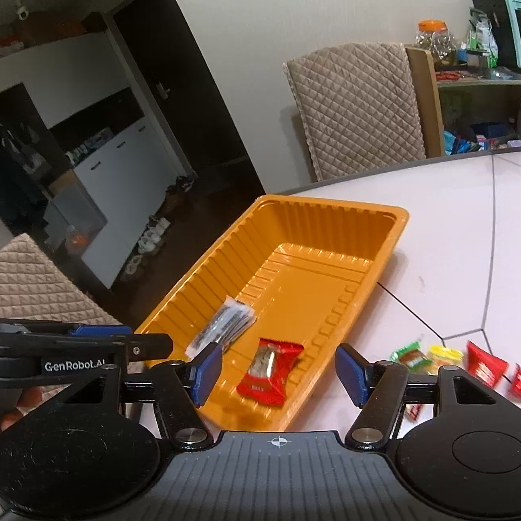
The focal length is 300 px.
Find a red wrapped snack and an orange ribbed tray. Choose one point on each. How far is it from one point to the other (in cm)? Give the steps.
Red wrapped snack: pixel (269, 371), depth ≈ 26.1 cm
Orange ribbed tray: pixel (392, 241), depth ≈ 27.2 cm
Offset in the image plane ≈ 16.7 cm
Depth offset = 27.2 - 26.1 = 1.1 cm
Straight-line distance = sqrt(offset in the image plane^2 + depth offset^2) = sqrt(16.7^2 + 1.1^2) = 16.7 cm
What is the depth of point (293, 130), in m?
1.225
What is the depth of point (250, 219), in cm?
39.8
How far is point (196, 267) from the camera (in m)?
0.355
